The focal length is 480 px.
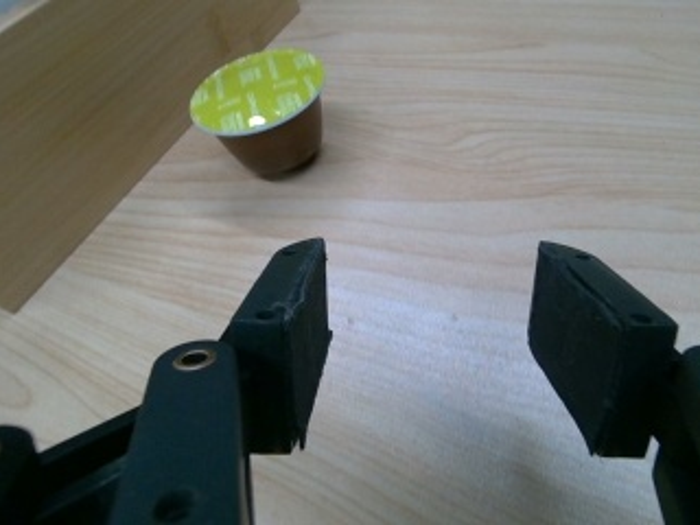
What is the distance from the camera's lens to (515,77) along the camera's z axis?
0.21m

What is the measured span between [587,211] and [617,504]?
0.304 feet

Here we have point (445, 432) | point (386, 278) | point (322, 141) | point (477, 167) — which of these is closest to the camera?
point (445, 432)

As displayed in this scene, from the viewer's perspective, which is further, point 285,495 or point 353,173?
point 353,173

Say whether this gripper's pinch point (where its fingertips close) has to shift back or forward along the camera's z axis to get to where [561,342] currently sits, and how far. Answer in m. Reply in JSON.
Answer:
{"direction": "back", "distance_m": 0.030}

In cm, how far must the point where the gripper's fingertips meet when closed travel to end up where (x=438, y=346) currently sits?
3.7

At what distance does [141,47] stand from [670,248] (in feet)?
0.72

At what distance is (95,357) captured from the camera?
0.560 ft

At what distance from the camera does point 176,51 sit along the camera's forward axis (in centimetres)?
22.6

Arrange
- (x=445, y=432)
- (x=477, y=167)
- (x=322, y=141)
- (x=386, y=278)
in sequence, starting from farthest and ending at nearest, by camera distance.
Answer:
(x=322, y=141) → (x=477, y=167) → (x=386, y=278) → (x=445, y=432)

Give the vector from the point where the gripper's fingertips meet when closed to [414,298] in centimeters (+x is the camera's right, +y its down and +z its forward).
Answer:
(0.3, 0.5, 4.3)

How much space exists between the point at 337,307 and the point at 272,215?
54 millimetres

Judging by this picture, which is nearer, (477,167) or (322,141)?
(477,167)

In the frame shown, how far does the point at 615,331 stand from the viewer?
6.6 cm

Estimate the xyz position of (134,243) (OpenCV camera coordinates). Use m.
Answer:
(-0.087, -0.008, 0.201)

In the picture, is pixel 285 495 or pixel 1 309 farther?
pixel 1 309

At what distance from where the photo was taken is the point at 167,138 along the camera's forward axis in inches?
9.20

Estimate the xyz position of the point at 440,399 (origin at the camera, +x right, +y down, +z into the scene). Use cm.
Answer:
(2.6, 3.8, 13.2)

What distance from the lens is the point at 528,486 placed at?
11.4 cm

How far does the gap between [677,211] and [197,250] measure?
17.3cm

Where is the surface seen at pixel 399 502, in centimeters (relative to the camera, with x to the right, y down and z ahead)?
(1.3, 6.1, 11.9)

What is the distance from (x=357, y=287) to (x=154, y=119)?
0.439 feet

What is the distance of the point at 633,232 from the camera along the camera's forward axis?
0.15m

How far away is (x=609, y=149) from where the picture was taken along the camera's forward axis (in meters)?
0.17

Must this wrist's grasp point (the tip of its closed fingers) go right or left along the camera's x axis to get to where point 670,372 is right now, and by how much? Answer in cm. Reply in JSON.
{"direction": "right", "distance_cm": 2.9}

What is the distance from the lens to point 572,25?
226 mm

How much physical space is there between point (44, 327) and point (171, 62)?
0.13 meters
